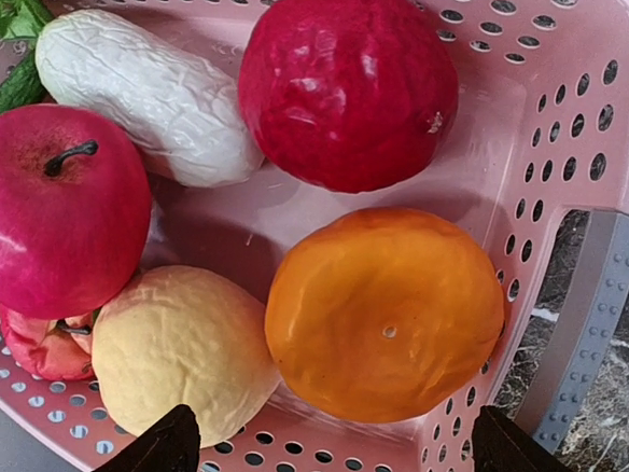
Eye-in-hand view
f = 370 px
Along the tool's pointing axis, how far past the tip is the basket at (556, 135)? Tell me briefly.

55 millimeters forward.

Could you say whether the white radish or the pink apple at (75, 193) is closer to the end effector tips? Answer in a sentence.

Go with the pink apple.

Q: in the gripper's own frame, how should the end effector translate to align with the basket? Tell me briefly.

Just 78 millimeters right and 74 millimeters up.

